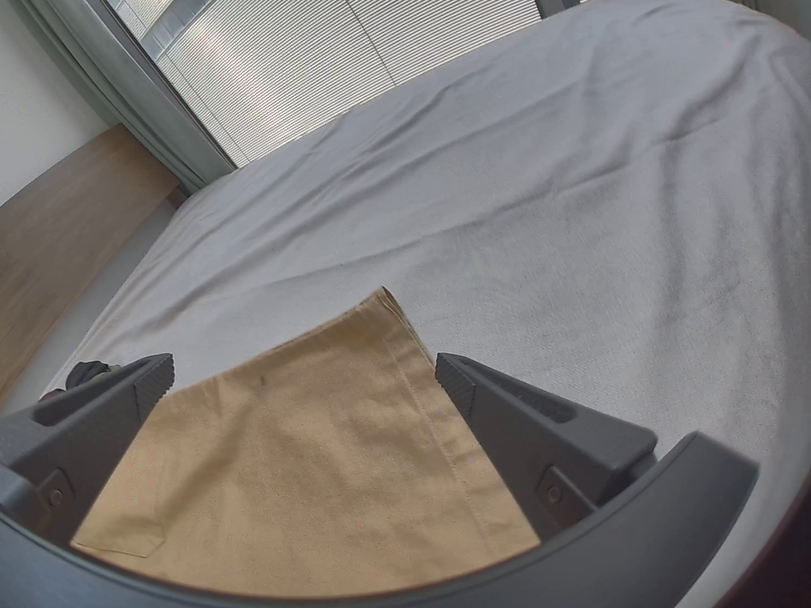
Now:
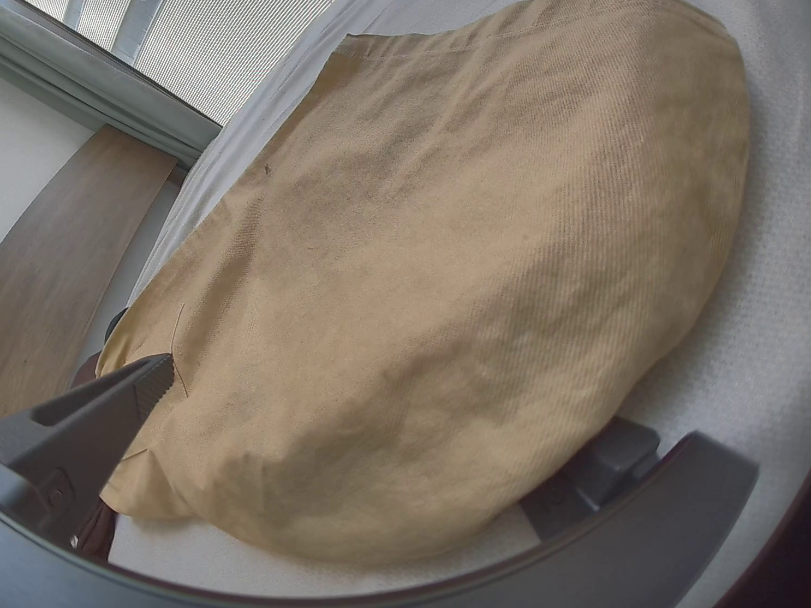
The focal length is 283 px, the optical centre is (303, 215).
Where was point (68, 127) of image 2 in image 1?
[83, 113]
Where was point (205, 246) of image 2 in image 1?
[192, 416]
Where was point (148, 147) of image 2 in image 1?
[154, 160]
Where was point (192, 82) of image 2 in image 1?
[217, 114]
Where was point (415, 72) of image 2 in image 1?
[410, 431]
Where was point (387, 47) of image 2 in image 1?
[406, 354]
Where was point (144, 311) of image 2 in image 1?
hidden
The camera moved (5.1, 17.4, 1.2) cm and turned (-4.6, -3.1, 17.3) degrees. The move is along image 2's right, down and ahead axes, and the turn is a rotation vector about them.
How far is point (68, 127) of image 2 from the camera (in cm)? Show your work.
In image 1: (83, 113)
Lens distortion: too large to triangulate
Depth ~ 103.3 cm
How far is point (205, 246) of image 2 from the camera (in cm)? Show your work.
In image 1: (192, 416)
Lens distortion: too large to triangulate
Depth ~ 24.1 cm
